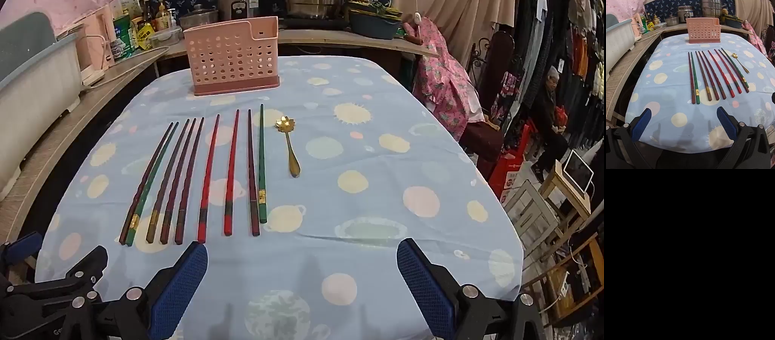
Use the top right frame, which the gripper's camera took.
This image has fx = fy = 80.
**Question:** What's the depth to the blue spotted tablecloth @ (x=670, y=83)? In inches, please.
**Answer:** around 9.2 in

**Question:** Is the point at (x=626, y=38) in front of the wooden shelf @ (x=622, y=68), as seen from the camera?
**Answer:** no

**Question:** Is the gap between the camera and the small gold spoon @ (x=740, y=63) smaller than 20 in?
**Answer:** yes

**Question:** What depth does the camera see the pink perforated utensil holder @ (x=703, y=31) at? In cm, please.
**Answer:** around 34.8 cm

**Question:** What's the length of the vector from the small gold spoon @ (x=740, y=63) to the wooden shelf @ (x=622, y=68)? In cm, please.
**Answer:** around 45.5 cm

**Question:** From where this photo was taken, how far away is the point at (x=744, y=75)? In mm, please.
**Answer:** around 229 mm

